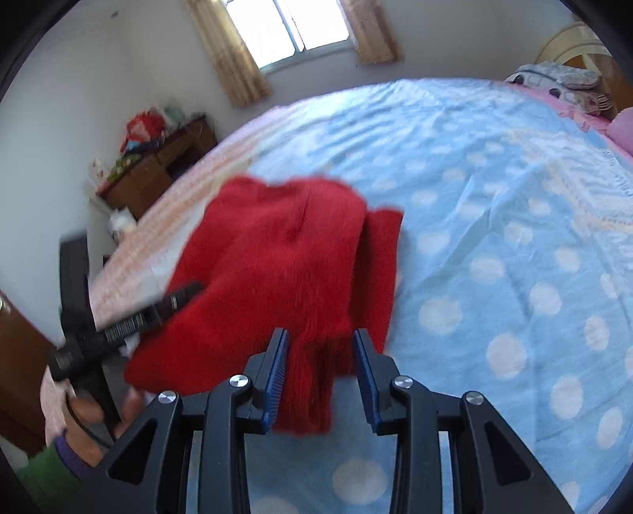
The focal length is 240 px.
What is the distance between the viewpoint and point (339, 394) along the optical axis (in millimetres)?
136

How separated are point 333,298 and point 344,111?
2.176 ft

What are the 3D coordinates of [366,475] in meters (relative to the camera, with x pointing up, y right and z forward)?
(-0.111, 0.026, 0.097)

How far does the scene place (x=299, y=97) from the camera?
1.708 meters

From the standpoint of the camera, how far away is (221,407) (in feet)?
0.204

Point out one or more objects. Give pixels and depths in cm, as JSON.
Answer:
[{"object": "bed sheet", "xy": [495, 237], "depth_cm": 16.8}]

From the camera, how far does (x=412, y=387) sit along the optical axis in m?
0.071

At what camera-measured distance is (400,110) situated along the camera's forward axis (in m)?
0.480

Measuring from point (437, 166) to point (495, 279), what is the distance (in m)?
0.182

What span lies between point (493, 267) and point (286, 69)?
2212 mm

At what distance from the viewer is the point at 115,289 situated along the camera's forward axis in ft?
1.104

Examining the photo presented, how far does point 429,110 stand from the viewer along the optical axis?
432mm

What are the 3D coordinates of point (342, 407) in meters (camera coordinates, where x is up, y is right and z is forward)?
(-0.081, 0.014, 0.130)

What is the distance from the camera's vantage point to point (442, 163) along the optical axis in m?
0.263

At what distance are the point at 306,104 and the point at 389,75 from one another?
108.7 centimetres

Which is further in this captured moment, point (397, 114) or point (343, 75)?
point (343, 75)

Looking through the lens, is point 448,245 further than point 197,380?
Yes

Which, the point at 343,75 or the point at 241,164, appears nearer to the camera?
the point at 241,164
